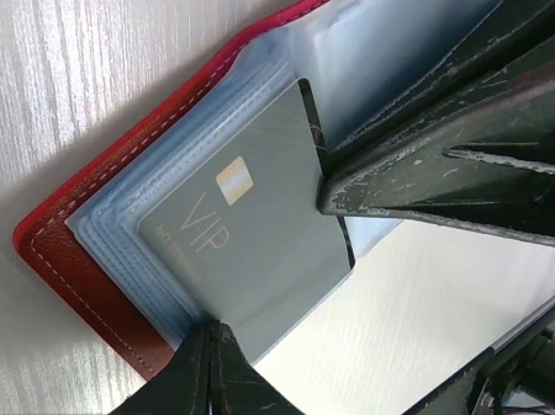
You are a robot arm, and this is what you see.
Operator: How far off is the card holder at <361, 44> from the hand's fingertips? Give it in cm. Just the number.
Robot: 9.4
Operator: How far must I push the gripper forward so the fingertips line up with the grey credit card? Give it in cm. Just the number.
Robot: 1.2
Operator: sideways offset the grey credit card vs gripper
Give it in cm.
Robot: 0.8 to the right
